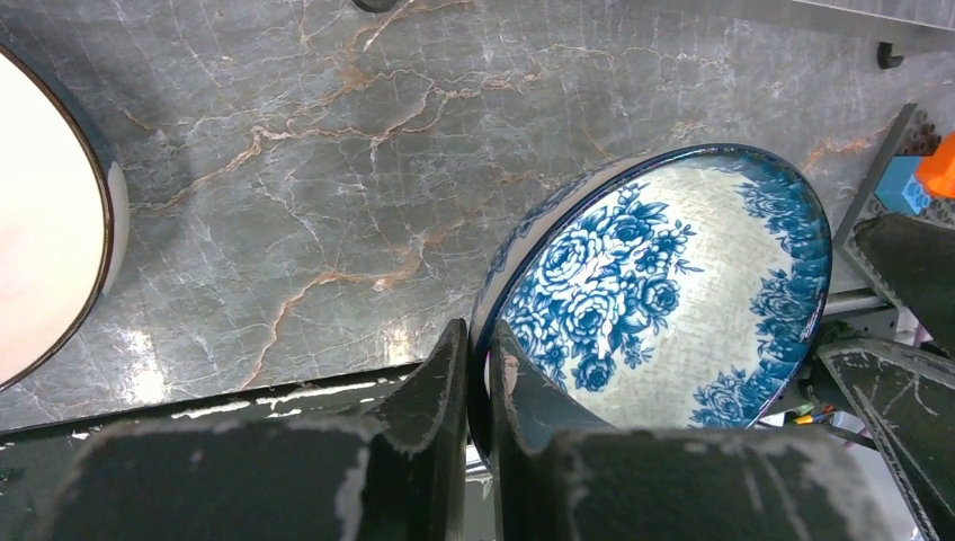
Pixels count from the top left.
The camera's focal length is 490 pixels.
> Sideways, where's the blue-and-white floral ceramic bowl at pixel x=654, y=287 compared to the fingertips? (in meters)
0.066 meters to the right.
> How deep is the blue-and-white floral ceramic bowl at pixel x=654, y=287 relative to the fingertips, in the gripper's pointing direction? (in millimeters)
31 millimeters.
